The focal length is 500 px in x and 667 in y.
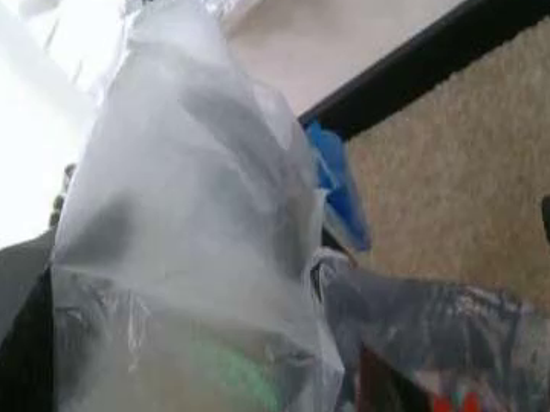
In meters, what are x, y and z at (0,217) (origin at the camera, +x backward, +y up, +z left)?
(-0.784, -0.013, 0.434)

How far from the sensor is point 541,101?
0.402 metres

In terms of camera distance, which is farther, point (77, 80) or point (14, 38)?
point (14, 38)

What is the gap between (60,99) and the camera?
0.579 meters

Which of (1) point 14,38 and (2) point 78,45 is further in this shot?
(1) point 14,38

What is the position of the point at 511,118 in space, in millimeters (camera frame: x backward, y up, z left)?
(-418, 56, -202)

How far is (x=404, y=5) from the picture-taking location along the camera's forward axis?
0.442 m

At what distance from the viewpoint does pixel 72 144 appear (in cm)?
63.1

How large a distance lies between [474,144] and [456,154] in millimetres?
17

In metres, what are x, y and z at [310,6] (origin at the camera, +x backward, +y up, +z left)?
(-0.454, 0.138, -0.033)

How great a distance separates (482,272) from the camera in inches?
15.31

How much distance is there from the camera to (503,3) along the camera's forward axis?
420mm

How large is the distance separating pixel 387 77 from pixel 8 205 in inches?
23.27

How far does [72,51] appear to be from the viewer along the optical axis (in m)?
0.414

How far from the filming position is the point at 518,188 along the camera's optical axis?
392 mm

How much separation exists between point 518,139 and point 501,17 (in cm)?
8.6

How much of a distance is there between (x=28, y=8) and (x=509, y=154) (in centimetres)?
40.5

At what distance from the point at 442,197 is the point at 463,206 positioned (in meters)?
0.023

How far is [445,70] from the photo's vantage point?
47.4 centimetres

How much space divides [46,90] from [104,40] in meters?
0.208
